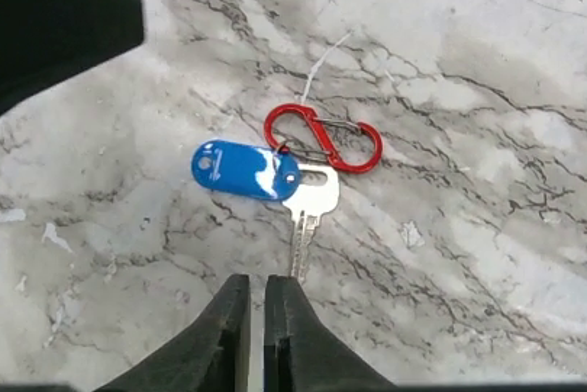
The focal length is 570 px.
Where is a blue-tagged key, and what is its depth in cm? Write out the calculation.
Position in the image: (226, 167)
Endpoints: (193, 159), (298, 180)
Size in the image = √((298 - 193)² + (180 - 159)²) = 107 px
True size ≈ 4.8 cm
Depth = focal length · true size / size in the image = 570 · 4.8 / 107 = 25.6 cm
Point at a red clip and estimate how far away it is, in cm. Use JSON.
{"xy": [290, 109], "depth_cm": 24.5}
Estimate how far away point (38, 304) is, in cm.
25.4
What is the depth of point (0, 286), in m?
0.258
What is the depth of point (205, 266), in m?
0.246
